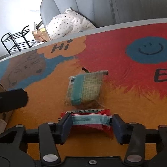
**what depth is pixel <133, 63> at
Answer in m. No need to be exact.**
0.23 metres

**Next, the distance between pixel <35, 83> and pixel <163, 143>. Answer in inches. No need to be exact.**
10 inches

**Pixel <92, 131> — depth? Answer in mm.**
166 millimetres

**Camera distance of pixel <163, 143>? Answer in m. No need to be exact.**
0.06 metres

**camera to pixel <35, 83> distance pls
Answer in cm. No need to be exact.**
28 centimetres

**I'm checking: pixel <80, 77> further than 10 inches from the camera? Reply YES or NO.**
NO

